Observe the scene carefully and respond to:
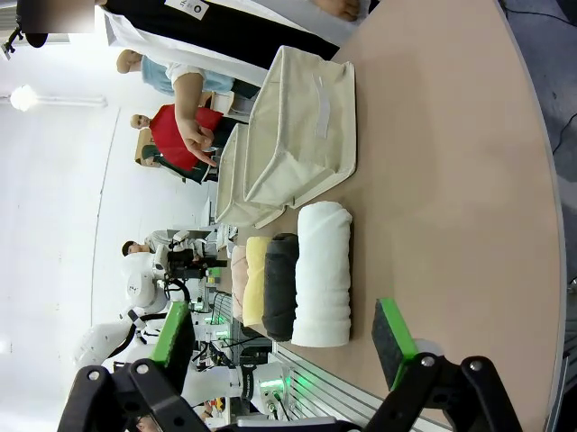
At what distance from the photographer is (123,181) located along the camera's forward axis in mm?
4309

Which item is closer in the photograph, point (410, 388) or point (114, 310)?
point (410, 388)

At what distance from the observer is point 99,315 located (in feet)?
12.524

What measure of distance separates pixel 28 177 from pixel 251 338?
406.8cm

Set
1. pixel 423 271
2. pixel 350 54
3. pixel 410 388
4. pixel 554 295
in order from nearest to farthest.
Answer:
pixel 410 388 → pixel 554 295 → pixel 423 271 → pixel 350 54

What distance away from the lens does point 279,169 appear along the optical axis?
507mm

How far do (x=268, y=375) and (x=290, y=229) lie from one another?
1.914 feet

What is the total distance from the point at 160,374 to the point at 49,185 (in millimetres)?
4982

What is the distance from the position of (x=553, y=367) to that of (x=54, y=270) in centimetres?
485.7

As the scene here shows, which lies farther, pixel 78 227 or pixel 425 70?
pixel 78 227

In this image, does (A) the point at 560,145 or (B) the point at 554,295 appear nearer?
(B) the point at 554,295

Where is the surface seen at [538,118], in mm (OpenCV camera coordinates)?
(215, -89, 215)

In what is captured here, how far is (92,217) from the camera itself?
4.007 m

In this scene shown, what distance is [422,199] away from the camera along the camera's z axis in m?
0.356

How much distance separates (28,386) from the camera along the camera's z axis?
3.088 metres

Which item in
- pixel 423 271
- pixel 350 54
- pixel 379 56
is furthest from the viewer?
pixel 350 54

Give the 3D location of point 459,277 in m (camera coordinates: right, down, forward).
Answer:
(0.167, 0.055, 0.291)

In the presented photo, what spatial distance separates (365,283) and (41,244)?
4.693 meters

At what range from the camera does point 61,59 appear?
3078 millimetres

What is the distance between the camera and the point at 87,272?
3.845 m

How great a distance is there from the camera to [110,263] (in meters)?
4.031

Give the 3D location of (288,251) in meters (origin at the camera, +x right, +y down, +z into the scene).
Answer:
(0.000, 0.056, 0.615)

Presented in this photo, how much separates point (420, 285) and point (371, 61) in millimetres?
357
